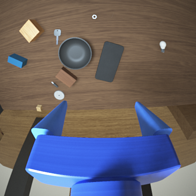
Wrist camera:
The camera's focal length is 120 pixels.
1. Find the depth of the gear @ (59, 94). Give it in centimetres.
Roughly 47.9 cm.
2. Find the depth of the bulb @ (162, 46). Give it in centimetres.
Roughly 34.9 cm.
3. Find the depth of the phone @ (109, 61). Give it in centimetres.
Roughly 40.1 cm.
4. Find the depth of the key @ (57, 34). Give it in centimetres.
Roughly 34.3 cm.
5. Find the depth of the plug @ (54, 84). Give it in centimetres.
Roughly 44.8 cm.
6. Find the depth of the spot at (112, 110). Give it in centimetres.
Roughly 151.6 cm.
